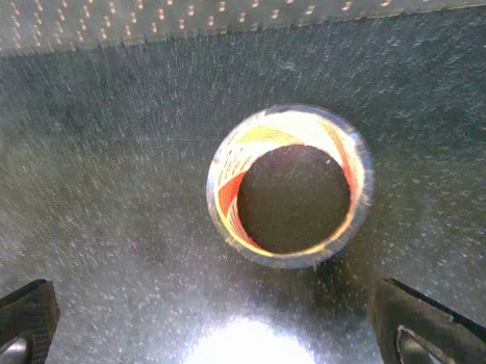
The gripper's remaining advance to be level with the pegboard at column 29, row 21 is 266 millimeters.
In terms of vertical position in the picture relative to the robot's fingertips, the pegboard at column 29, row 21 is further up.
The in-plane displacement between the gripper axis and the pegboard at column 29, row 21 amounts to 174 millimeters to the left and 55 millimeters up.
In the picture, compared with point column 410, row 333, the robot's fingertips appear higher.
